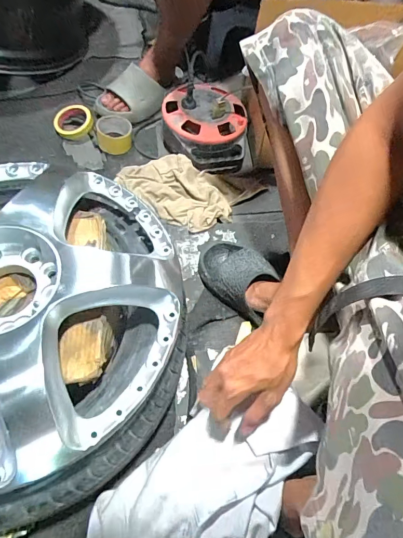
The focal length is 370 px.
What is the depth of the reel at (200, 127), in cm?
87.1
